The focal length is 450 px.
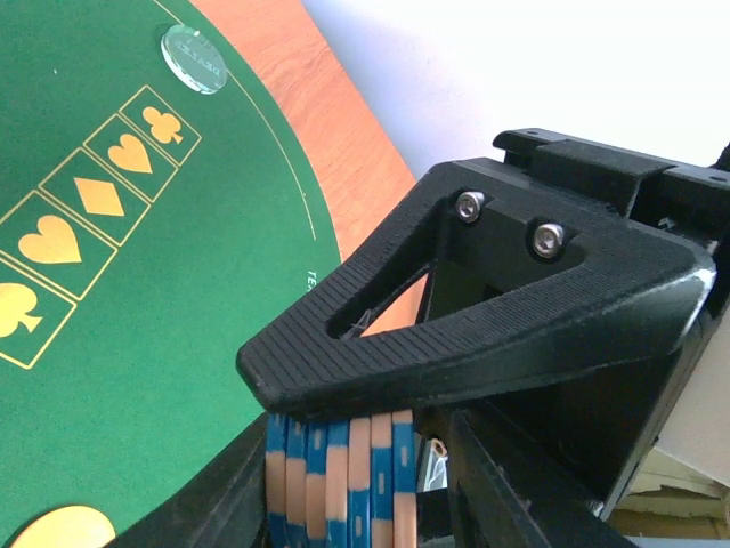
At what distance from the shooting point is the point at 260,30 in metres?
0.50

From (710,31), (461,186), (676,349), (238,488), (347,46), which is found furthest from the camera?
(347,46)

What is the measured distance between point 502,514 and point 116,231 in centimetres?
29.2

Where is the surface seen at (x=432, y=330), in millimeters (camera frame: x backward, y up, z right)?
(-75, -9, 12)

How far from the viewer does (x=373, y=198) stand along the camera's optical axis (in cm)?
58.5

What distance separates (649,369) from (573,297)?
0.03 m

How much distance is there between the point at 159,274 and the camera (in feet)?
0.99

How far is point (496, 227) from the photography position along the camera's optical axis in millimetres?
100

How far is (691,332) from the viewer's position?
8.7cm

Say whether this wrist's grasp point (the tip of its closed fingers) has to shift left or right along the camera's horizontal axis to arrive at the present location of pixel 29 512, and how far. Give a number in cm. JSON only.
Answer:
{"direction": "left", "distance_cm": 15.6}

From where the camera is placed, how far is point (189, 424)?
283 millimetres

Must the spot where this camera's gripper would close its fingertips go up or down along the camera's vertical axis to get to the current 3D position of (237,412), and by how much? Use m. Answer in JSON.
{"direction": "down", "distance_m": 0.062}

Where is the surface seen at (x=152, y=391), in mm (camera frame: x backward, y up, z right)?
(-270, -70, -127)

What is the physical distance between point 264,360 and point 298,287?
0.34 meters

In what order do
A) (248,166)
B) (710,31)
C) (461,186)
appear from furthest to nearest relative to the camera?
(710,31), (248,166), (461,186)

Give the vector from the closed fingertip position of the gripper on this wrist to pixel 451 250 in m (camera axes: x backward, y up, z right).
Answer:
(-0.018, 0.041, 0.021)

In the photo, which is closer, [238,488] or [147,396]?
[238,488]

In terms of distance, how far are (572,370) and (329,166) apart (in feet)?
1.55

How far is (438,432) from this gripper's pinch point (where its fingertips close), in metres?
0.05

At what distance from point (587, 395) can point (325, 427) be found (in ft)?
0.23

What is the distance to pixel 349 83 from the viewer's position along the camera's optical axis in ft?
2.11

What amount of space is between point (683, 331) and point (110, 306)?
281 mm

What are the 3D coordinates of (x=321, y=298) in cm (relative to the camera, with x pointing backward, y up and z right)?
(-8.6, -0.4, -0.8)

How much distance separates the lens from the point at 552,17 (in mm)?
581

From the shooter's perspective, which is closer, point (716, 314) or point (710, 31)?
point (716, 314)

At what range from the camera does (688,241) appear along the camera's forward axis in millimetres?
78

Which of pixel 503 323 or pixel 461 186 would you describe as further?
pixel 461 186
